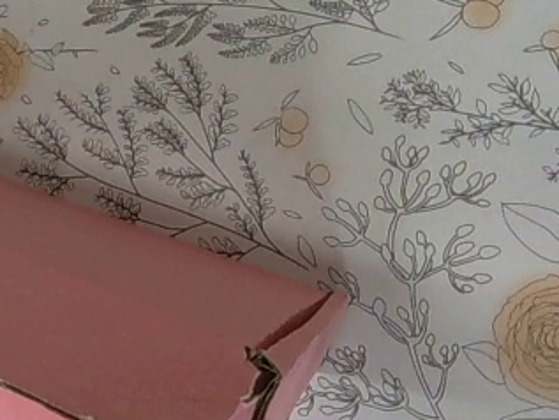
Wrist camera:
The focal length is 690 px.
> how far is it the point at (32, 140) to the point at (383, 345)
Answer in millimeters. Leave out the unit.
147
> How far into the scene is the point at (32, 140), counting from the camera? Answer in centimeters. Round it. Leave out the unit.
25
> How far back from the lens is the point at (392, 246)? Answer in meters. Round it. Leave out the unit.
0.23
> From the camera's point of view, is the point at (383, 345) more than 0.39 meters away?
No.
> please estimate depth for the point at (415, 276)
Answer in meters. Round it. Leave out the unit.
0.23
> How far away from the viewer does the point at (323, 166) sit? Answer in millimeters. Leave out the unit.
236
